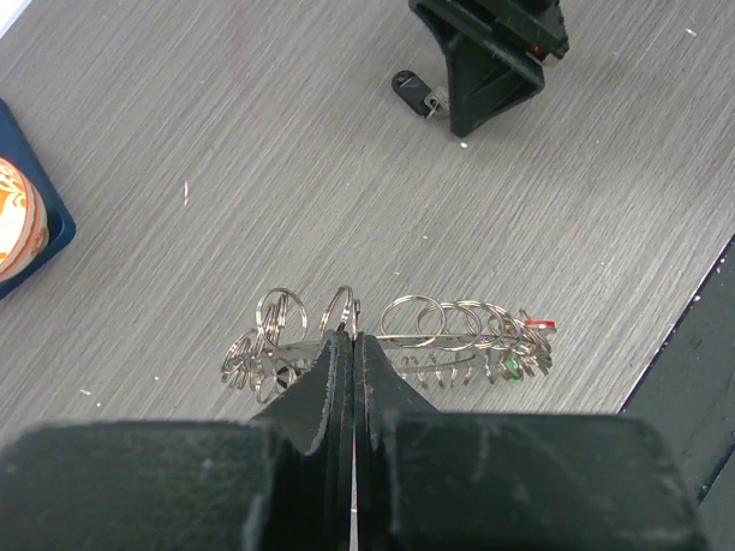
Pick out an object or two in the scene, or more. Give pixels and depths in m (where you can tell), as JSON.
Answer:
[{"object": "green tag", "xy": [511, 367], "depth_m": 0.316}, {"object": "keyring", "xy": [450, 327]}, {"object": "red tag", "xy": [539, 323], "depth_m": 0.313}]

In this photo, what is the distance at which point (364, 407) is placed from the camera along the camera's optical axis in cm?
8.5

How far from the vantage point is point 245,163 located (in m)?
0.402

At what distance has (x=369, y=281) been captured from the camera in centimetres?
35.4

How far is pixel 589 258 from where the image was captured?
1.070ft

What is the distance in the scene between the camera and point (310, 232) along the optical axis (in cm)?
37.4

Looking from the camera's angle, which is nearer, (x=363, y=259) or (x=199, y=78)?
(x=363, y=259)

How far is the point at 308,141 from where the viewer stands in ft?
1.294

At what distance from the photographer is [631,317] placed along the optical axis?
0.312 meters

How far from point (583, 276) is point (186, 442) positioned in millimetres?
333

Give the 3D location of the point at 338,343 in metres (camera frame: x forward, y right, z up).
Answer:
(0.127, -0.008, -0.018)

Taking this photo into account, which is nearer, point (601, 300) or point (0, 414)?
point (601, 300)

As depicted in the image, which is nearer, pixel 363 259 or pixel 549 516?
pixel 549 516

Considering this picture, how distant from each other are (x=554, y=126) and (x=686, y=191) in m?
0.101

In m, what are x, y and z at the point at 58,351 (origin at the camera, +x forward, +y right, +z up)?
(0.395, -0.264, -0.065)

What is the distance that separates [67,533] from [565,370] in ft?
1.060

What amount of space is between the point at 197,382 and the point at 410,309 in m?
0.174

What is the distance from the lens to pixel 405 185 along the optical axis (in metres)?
0.367
